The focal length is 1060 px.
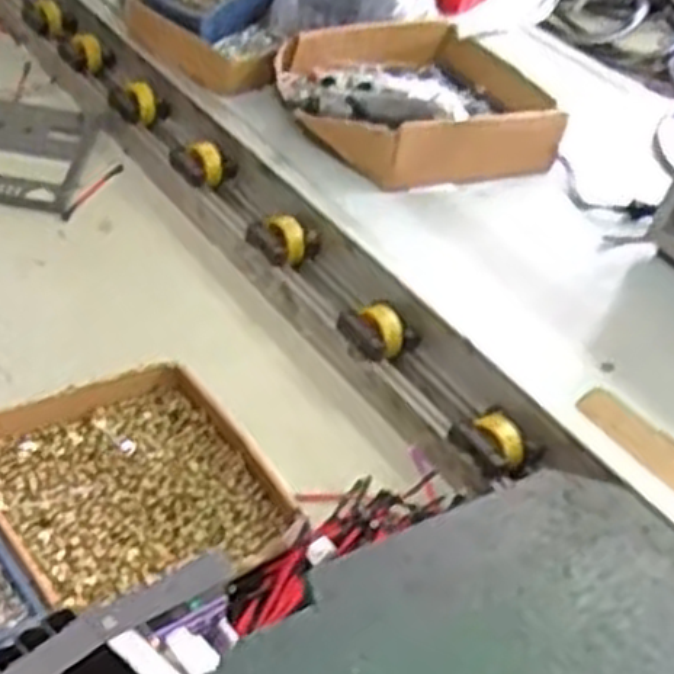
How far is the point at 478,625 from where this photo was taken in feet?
2.180

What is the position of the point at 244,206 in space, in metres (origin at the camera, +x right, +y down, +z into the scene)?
(-0.096, -0.133, 1.093)

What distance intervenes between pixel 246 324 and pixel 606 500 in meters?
0.346

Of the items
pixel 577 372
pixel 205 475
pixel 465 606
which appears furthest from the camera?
pixel 577 372

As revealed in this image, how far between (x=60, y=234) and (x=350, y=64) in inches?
15.62

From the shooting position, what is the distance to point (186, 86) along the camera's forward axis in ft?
3.959

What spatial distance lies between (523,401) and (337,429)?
0.488 ft

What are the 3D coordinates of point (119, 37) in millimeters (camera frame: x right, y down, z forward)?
(-264, -365, 1280)

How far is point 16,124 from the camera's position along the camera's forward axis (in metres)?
1.181

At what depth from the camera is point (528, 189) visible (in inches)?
44.18

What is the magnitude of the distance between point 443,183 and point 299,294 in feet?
0.655

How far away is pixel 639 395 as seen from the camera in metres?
0.890

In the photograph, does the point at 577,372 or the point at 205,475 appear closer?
the point at 205,475

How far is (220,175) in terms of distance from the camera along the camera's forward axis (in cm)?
110.3

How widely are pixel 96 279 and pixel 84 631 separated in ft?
1.998

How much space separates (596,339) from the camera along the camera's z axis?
93.8cm

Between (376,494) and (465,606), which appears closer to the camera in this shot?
(465,606)

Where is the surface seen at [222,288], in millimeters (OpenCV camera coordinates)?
(-108, -46, 1000)

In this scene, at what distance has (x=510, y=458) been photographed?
2.773 ft

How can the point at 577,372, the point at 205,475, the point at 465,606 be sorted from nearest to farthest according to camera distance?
the point at 465,606
the point at 205,475
the point at 577,372

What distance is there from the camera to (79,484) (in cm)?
76.6

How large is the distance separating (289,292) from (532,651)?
0.435 meters
